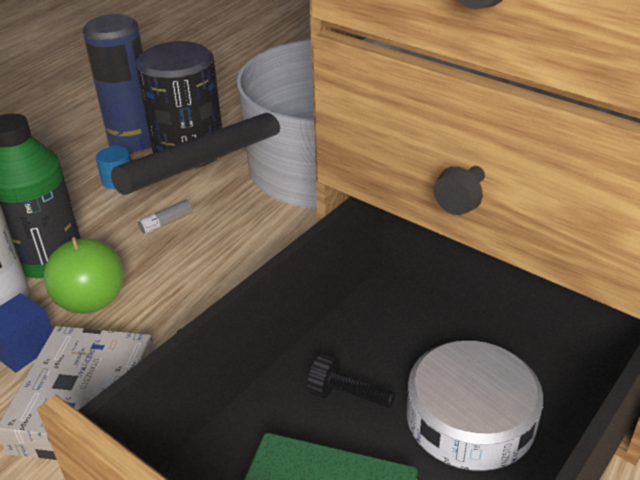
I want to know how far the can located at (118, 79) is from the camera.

74.2 centimeters

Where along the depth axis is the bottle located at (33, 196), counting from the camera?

60.0 centimeters

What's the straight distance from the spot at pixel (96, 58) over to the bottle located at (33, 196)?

19.1 centimeters

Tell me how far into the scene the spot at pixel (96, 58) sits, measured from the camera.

73.1 centimeters

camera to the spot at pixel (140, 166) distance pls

55.8 centimeters

